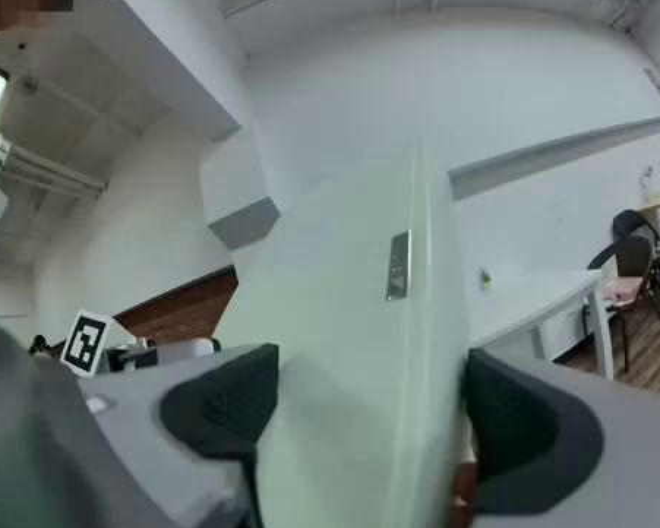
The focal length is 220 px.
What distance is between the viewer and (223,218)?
1.178 meters

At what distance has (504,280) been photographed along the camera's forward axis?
108.8 cm

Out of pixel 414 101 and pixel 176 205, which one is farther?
pixel 176 205

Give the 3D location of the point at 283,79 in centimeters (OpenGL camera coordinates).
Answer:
(-41.2, 137.6, -136.3)

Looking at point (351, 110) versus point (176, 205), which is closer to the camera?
point (351, 110)

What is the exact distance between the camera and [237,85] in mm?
1278

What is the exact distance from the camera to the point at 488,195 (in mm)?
1154

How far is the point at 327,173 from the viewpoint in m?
1.237

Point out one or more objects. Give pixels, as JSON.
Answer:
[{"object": "case", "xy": [368, 366]}]

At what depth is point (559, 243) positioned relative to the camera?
3.306 feet

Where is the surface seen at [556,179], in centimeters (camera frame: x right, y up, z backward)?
(161.7, 58.5, -101.2)

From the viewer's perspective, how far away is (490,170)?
1151 mm

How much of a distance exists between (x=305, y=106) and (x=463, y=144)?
1.073 m

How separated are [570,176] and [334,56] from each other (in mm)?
2056

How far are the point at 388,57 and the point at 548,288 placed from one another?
192.3cm

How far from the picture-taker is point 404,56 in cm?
115.4

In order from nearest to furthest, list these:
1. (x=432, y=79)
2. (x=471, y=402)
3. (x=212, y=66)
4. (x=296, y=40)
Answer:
(x=471, y=402), (x=212, y=66), (x=432, y=79), (x=296, y=40)

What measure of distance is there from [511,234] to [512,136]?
0.652m
